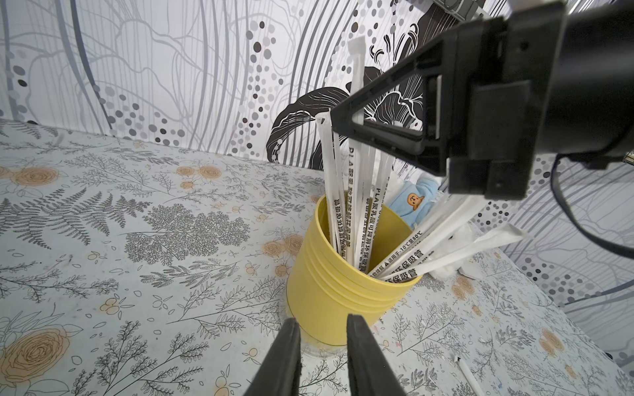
Query: Compute the distance from the fingertips to the small mustard-yellow cylindrical cup. Answer in m.
Result: 0.101 meters
